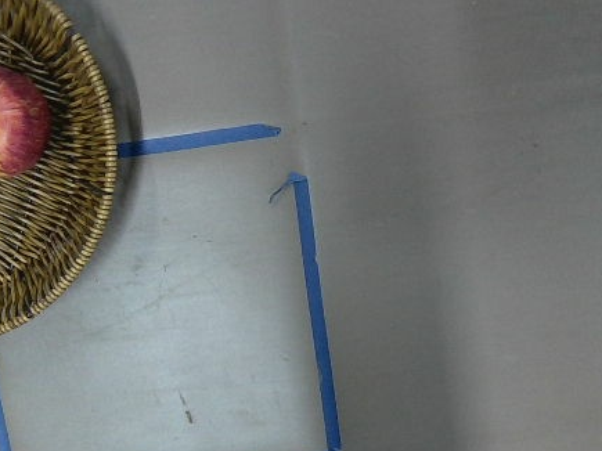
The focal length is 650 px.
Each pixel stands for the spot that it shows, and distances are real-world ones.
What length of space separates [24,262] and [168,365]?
0.396ft

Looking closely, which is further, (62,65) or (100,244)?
(100,244)

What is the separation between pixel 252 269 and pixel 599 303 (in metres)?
0.24

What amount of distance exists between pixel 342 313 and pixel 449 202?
105 mm

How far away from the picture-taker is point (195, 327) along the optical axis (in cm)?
44.9

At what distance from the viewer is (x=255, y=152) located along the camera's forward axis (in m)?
0.44

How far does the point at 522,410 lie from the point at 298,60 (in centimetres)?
29.2

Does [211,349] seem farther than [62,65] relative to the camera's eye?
Yes

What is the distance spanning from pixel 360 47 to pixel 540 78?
0.12 m

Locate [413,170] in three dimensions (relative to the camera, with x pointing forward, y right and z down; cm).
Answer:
(44.0, 7.5, -3.7)

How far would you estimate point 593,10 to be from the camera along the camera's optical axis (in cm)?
43.0

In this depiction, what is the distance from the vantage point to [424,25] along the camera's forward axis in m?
0.43

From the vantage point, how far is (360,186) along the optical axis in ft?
1.44

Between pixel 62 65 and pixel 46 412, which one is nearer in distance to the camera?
pixel 62 65

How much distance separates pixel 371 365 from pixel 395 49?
21.6 centimetres

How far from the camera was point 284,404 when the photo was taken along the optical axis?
45.6 centimetres

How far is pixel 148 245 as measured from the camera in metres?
0.44

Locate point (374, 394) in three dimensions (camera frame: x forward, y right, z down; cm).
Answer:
(45.7, 5.2, 12.1)

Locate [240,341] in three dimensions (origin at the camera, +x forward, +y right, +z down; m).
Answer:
(0.451, -0.043, 0.081)

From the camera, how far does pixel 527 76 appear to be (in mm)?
434

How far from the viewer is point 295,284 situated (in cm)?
44.7
